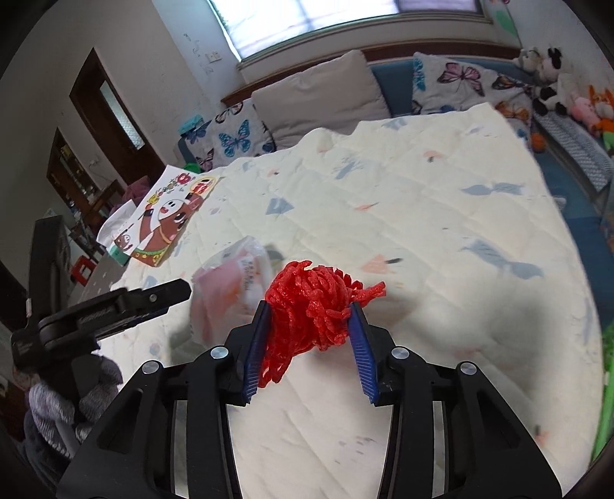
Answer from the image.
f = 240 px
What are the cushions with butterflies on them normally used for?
Resting or leaning on
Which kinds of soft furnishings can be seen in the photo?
Cushions, a quilted cover and a sofa
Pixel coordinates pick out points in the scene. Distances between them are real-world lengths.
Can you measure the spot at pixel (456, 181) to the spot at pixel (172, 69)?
1771 mm
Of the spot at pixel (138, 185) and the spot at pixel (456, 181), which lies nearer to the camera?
the spot at pixel (456, 181)
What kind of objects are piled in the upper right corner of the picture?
Stuffed toys
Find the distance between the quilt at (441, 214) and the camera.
228 mm
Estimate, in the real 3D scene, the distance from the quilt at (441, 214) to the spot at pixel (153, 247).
509 mm
